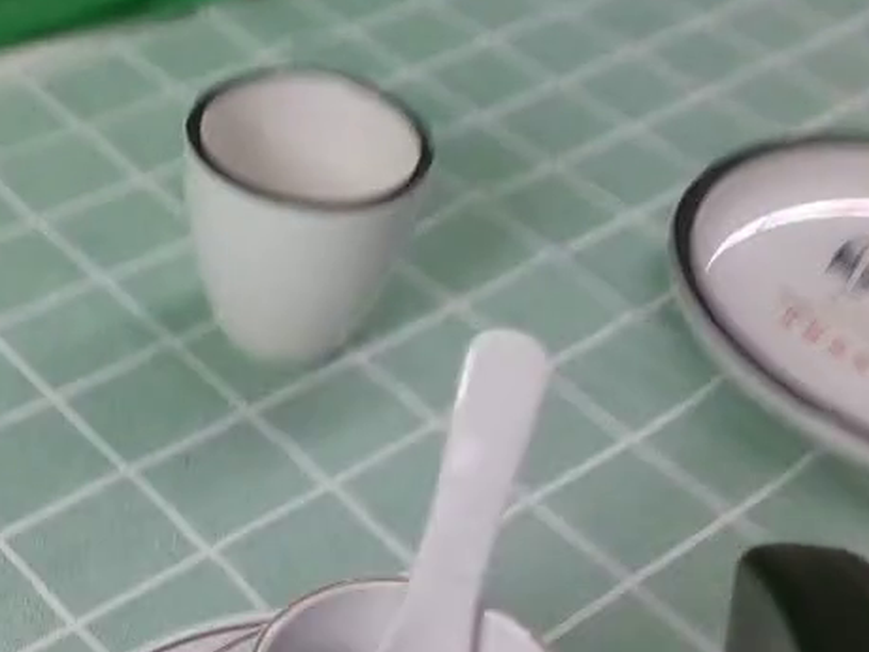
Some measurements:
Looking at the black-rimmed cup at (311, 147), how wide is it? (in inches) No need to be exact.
The black-rimmed cup at (311, 147) has a width of 3 inches.
